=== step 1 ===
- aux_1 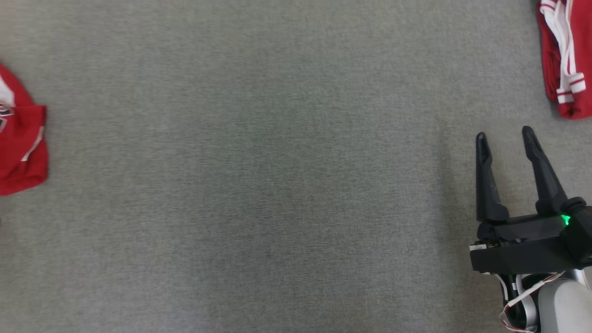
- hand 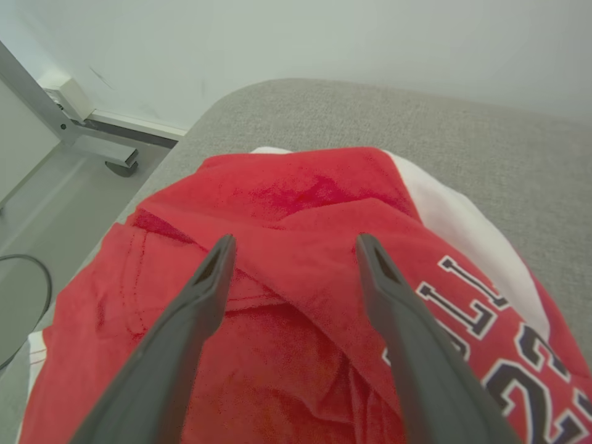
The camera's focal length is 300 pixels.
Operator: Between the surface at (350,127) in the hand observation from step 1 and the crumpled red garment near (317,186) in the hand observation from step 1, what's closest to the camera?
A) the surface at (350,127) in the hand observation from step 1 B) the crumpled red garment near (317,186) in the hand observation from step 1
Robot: B)
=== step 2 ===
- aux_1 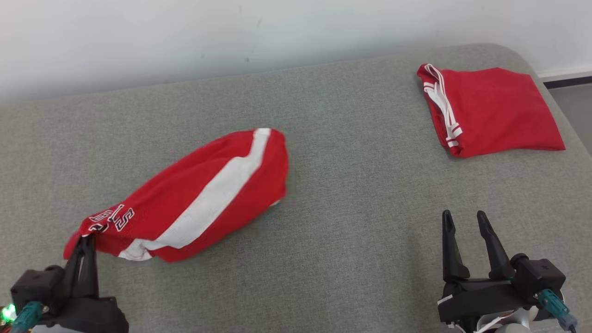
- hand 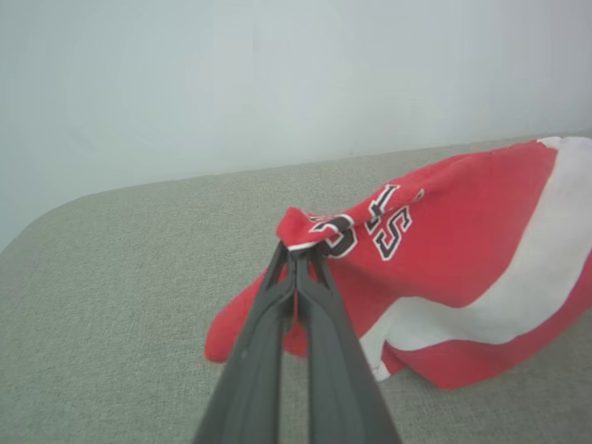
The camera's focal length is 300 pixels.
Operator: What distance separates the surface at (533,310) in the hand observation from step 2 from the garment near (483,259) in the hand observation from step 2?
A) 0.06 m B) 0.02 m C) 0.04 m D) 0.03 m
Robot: C)
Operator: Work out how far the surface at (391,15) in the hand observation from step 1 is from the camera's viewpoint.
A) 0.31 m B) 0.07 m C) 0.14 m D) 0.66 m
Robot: A)
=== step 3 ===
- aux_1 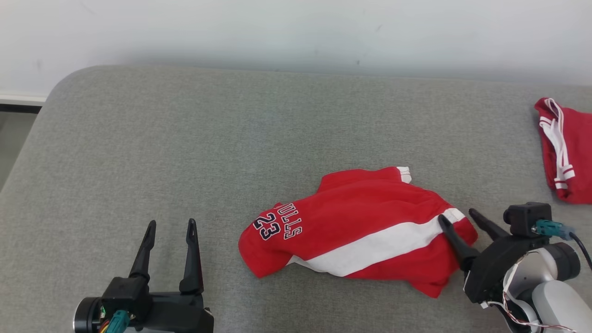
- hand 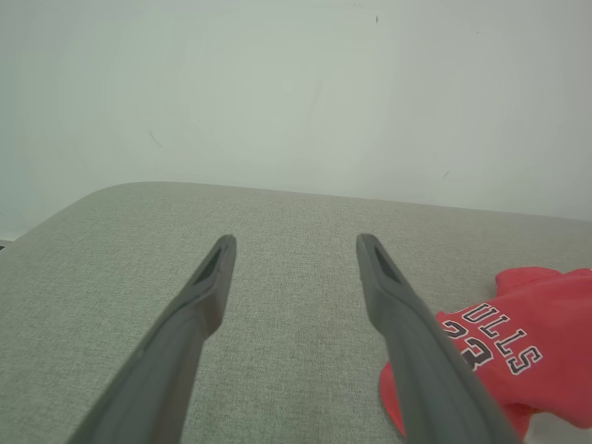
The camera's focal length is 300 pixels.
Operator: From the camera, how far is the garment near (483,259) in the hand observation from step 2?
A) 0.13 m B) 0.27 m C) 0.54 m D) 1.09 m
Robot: A)
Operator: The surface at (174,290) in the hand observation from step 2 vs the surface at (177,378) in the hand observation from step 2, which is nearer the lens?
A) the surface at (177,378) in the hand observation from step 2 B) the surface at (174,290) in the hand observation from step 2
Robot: A)
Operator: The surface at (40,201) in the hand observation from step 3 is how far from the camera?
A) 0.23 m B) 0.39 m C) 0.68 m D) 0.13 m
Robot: C)
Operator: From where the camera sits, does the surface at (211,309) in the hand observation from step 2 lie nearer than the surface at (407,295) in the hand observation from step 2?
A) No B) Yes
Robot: A)
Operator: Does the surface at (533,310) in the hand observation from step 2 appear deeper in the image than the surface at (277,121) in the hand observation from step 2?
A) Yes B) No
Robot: B)
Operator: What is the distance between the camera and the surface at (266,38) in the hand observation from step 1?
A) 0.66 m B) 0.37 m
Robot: B)
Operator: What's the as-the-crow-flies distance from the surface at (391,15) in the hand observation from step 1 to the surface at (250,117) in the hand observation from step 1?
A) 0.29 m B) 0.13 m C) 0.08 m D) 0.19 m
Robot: D)
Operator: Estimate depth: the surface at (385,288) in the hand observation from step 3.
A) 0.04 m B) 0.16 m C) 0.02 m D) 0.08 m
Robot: D)
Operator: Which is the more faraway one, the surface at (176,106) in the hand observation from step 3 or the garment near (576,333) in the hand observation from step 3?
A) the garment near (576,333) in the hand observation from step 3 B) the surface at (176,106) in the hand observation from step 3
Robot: B)
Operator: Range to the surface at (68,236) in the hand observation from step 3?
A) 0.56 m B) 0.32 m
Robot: B)
